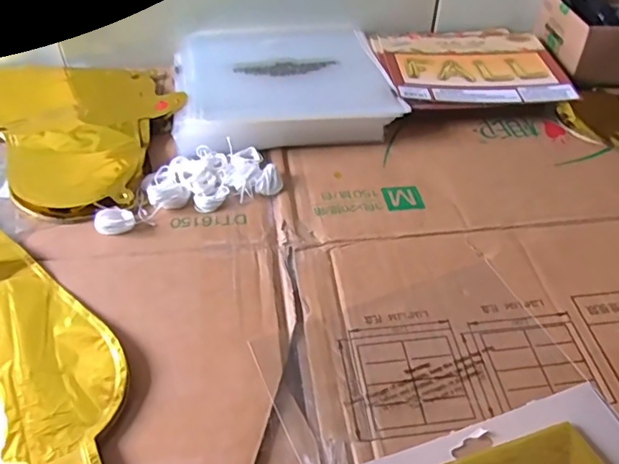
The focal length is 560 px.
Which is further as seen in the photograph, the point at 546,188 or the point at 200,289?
the point at 546,188

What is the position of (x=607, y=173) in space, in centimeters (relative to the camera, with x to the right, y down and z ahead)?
(28.8, -5.7, 54.1)

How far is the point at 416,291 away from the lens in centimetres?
42.5

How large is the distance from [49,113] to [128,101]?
14.2 cm

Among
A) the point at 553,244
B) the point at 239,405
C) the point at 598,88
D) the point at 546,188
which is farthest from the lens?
the point at 598,88

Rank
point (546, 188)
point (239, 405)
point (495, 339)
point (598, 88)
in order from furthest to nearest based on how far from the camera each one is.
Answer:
1. point (598, 88)
2. point (546, 188)
3. point (495, 339)
4. point (239, 405)

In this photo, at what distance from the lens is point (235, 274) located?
43.3 centimetres

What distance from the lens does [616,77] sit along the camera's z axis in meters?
0.654

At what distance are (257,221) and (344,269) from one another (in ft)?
0.302

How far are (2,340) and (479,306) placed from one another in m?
0.339

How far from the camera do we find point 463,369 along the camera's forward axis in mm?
380

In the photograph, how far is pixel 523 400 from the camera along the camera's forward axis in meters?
0.365

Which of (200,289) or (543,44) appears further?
(543,44)

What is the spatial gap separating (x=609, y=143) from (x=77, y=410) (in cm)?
54.0

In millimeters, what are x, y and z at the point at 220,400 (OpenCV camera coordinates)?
(-57, 107, 357)

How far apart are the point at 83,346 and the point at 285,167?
9.82 inches

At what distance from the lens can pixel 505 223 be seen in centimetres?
48.0

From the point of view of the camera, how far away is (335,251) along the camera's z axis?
1.484 ft

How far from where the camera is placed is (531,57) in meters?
0.658

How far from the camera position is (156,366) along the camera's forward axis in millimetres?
376

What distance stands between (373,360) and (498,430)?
3.50 inches

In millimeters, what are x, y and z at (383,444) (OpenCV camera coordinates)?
(45, 130, 342)
